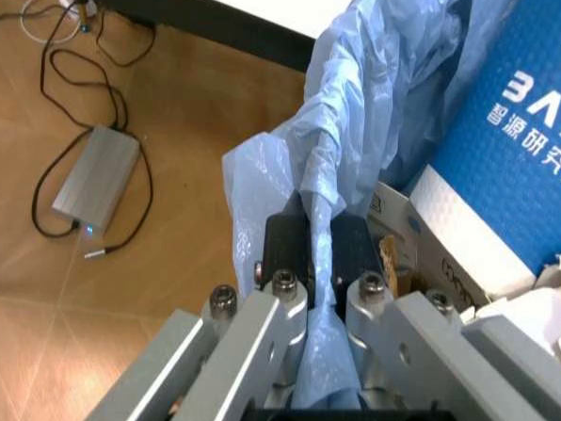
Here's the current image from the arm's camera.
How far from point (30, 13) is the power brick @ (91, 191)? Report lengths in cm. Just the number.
62.2

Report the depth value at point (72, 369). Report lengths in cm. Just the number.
73.0

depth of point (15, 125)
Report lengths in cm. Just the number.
90.8

